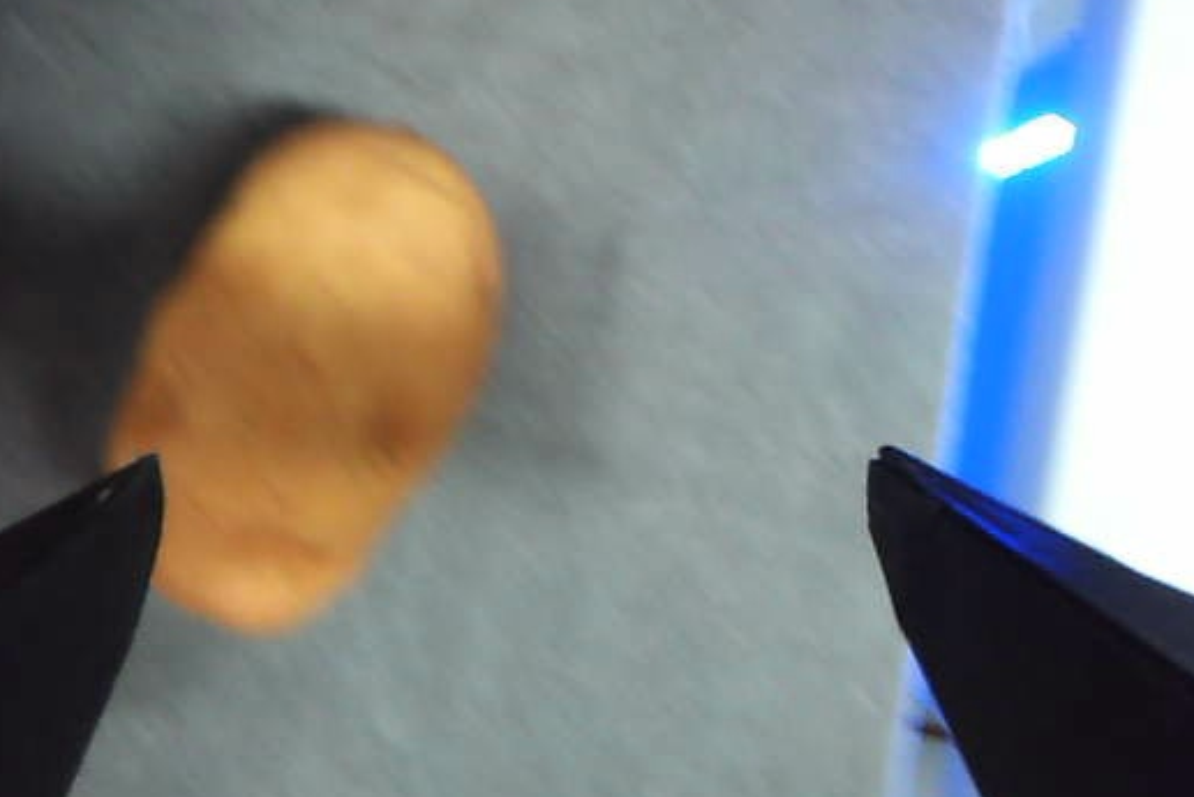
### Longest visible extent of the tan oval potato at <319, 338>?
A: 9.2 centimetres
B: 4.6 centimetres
A: 9.2 centimetres

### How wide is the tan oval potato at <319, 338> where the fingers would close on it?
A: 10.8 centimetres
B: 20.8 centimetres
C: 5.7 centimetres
C: 5.7 centimetres

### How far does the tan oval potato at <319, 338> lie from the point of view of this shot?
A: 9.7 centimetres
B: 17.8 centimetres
B: 17.8 centimetres

